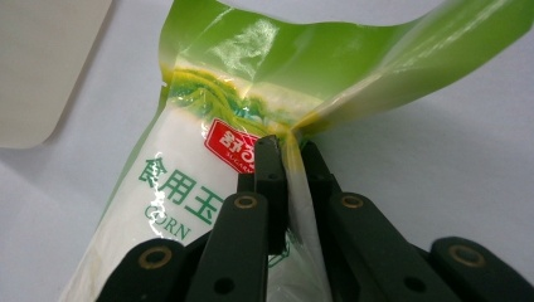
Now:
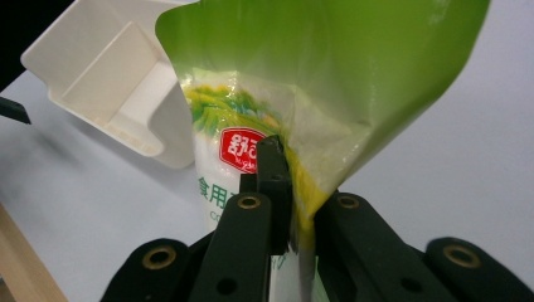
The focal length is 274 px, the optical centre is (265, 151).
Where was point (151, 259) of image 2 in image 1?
on the gripper
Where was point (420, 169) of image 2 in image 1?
[419, 102]
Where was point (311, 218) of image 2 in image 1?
moved
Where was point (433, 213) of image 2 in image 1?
[448, 188]
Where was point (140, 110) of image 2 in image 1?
out of view
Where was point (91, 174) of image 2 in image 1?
out of view
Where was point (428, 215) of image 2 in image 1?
[439, 194]
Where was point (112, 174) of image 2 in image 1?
out of view
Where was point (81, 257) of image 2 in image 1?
out of view
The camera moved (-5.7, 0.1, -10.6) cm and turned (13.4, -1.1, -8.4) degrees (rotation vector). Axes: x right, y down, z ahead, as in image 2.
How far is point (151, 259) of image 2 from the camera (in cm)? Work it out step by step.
In image 1: it moves with the camera, so can't triangulate
Estimated depth ~ 5.8 cm
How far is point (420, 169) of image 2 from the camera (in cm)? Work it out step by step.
In image 1: (419, 102)
Lens distortion: small
Without the rotation = (419, 102) rotated by (-13.4, 1.1, 8.4) degrees = (426, 190)
Shift in y = 190 - 169 = 21 px
Pixels from centre = 190 - 151 = 39 px
Depth = (focal length * move down - pixels from centre * move ahead) / shift = (274 * 0.1 - 39 * (-10.6)) / 21 = (27.4 - (-413.4)) / 21 = 440.8 / 21 = 21.0 cm
